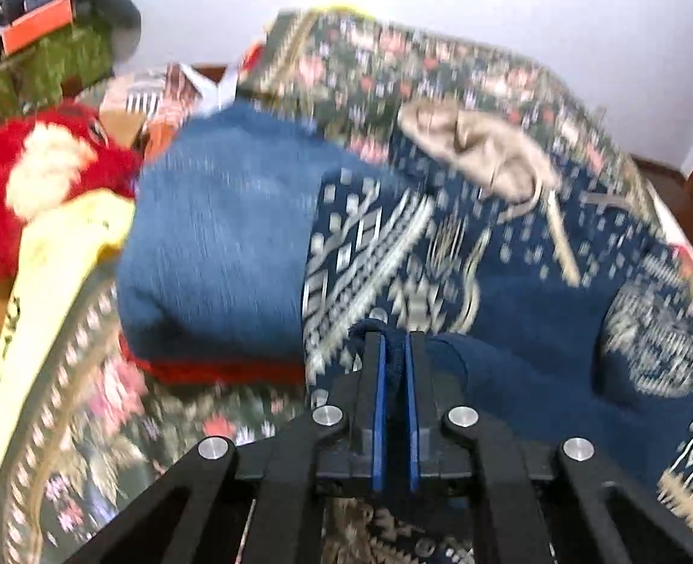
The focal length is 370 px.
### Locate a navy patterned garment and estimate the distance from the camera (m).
(517, 284), 0.282 m

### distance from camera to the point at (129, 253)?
approximately 0.183 m

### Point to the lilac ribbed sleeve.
not in frame

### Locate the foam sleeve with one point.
foam sleeve not visible

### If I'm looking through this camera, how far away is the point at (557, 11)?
approximately 1.003 m

